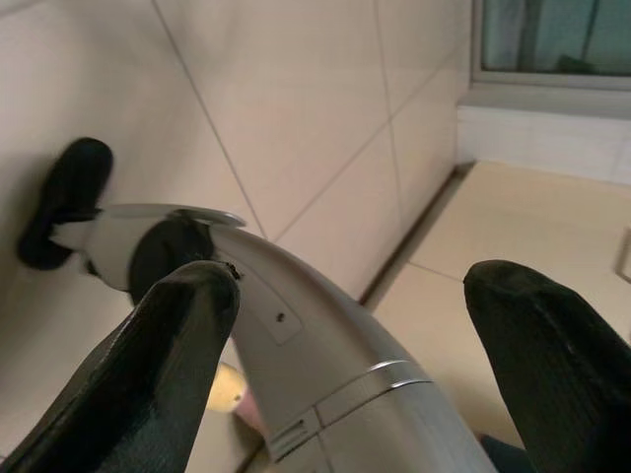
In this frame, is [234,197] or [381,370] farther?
[234,197]

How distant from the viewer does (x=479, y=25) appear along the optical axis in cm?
128.5

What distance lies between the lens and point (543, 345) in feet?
0.231

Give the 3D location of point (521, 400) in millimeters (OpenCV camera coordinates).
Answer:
(40, 31, 78)

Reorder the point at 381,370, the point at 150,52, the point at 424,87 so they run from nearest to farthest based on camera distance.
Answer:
1. the point at 381,370
2. the point at 150,52
3. the point at 424,87

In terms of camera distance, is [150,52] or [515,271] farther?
[150,52]

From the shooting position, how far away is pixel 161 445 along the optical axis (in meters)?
0.062

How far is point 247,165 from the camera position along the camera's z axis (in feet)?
2.485

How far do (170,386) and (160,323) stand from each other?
1.1cm

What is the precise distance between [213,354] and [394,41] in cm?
98.5

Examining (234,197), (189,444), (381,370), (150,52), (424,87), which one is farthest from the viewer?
(424,87)

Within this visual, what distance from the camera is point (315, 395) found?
0.190 m

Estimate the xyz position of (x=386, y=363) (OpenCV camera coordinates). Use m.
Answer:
(0.032, 0.059, 0.191)

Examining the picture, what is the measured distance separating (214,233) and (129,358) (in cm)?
24.1

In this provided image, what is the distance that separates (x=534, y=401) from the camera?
0.073m

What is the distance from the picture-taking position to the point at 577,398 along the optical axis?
0.063 metres

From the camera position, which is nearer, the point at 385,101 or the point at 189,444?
the point at 189,444

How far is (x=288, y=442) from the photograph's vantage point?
0.597ft

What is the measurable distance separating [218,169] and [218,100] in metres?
0.120

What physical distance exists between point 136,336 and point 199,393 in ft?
0.060

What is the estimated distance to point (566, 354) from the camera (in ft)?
0.216

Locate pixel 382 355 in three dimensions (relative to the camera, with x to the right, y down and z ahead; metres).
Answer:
(0.031, 0.056, 0.196)

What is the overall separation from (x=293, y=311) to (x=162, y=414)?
164 mm
